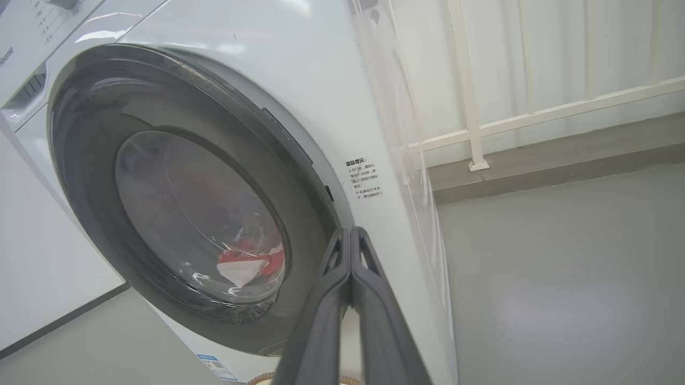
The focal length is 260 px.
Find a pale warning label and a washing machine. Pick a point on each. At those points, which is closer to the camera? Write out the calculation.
Pale warning label: at (362, 172), depth ≈ 26.6 cm
Washing machine: at (207, 115), depth ≈ 23.8 cm
Depths: 23.8 < 26.6
Closer to the camera: washing machine
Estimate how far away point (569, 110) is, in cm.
78.8
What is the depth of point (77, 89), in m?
0.261
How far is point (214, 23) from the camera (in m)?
0.235
